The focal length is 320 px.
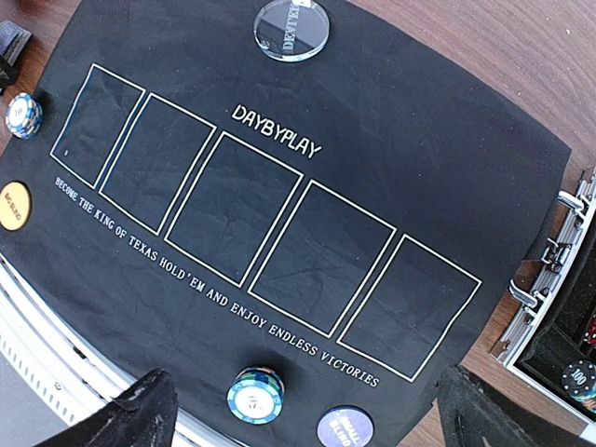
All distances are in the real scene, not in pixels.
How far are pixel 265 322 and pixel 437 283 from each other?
0.434 ft

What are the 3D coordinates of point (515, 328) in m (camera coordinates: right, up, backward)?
(0.183, -0.092, -0.218)

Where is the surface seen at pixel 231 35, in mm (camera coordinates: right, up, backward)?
(-58, 153, -226)

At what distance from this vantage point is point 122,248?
23.3 cm

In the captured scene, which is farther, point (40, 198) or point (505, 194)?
point (40, 198)

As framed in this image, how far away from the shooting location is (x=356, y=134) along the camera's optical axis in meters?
0.224

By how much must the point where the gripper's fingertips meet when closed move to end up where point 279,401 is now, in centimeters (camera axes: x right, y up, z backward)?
(-1.8, -7.5, -11.0)

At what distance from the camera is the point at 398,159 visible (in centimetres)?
22.2

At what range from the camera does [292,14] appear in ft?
0.720

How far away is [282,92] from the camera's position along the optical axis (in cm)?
22.6

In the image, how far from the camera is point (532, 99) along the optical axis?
22.3 cm

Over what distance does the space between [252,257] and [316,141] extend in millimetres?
97

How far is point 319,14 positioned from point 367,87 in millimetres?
74

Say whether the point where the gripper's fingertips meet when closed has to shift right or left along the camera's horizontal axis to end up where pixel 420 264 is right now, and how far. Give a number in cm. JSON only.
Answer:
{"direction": "right", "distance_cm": 8.5}

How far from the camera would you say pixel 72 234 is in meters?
0.233

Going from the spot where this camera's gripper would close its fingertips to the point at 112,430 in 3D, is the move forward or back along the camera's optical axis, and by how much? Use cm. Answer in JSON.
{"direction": "back", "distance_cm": 3.5}

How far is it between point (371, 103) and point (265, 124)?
81 millimetres

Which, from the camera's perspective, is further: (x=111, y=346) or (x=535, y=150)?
(x=111, y=346)

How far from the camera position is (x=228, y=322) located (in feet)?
0.760

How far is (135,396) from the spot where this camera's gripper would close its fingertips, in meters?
0.053

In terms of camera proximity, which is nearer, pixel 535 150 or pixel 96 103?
pixel 535 150

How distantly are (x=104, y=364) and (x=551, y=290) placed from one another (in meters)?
0.402

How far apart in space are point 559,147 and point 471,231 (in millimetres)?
114

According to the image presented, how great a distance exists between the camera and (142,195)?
0.759ft

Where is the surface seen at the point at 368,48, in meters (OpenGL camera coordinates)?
(0.053, 0.137, -0.223)
